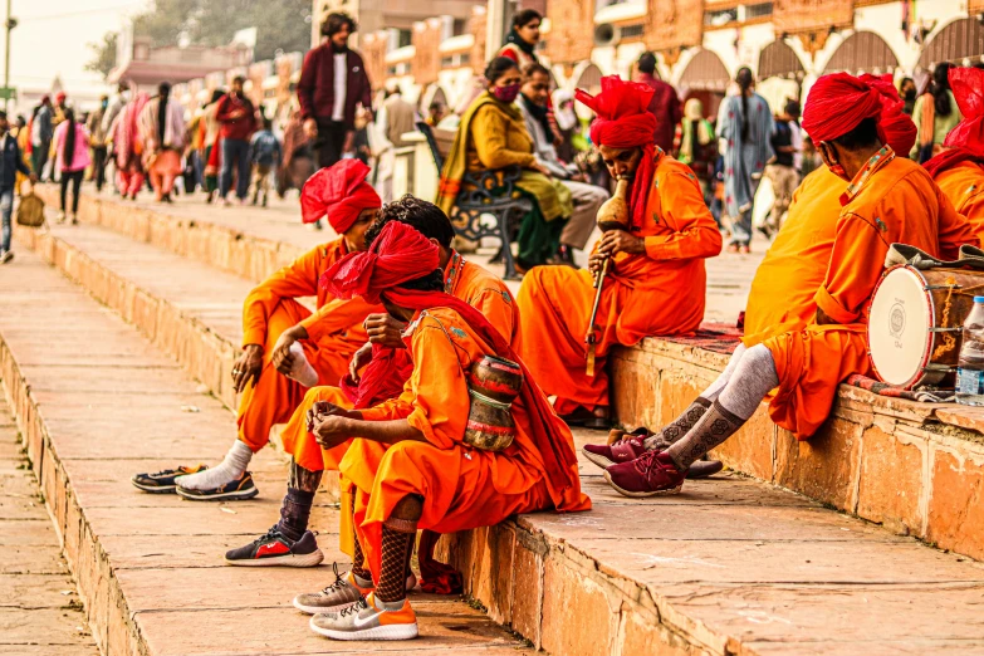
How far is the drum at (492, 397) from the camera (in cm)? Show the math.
Edge pixels: (496, 355), (483, 451)
True size ≈ 24.2 cm
Size in pixels = √((496 − 483)² + (451 − 355)²) = 97 px
Focal length ≈ 1460 px
Distance from the camera = focal length × true size ÷ size in pixels = 1460 × 24.2 ÷ 97 = 364.2 cm
